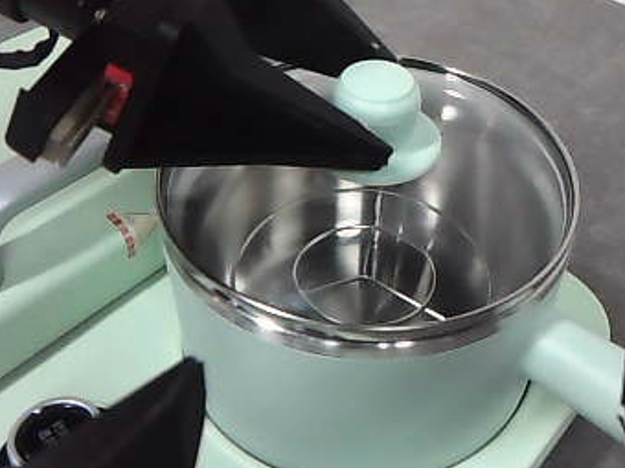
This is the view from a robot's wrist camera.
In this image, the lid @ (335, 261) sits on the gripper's left.
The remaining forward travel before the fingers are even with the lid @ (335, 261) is 8.7 in.
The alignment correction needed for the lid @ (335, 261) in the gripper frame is 1.4 in left and 3.5 in down.
